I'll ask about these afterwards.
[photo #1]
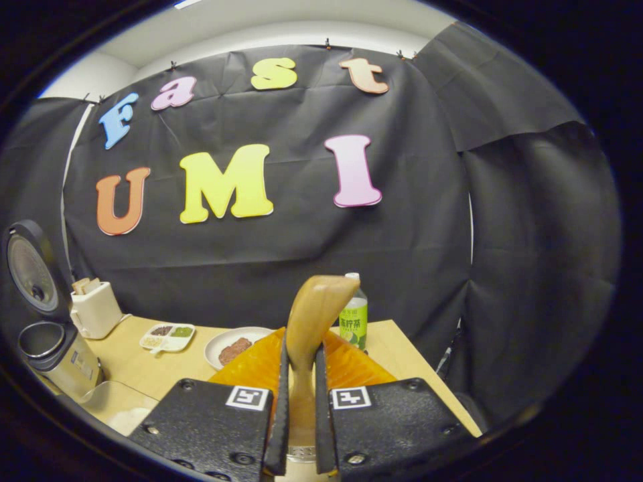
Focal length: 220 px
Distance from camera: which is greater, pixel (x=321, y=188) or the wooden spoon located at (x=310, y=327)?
pixel (x=321, y=188)
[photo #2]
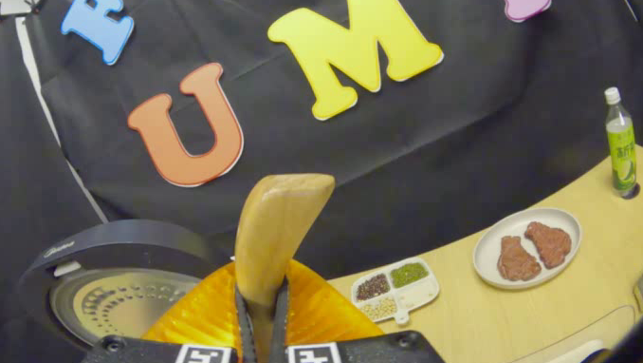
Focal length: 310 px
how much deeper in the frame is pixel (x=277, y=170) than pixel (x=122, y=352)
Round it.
67 cm
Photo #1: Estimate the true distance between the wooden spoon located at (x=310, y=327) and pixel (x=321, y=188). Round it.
66 cm
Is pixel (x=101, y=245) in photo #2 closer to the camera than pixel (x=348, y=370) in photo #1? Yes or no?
no
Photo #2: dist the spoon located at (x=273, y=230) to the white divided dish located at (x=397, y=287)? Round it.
53 cm
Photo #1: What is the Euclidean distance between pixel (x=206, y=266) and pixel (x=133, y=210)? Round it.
43 cm
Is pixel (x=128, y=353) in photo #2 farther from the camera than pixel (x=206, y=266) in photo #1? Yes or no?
no
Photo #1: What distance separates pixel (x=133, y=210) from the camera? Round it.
60 cm
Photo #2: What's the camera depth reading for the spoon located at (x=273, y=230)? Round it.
10 cm
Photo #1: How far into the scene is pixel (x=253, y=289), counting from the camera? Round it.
71 cm
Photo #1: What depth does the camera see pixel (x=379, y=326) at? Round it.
54 cm
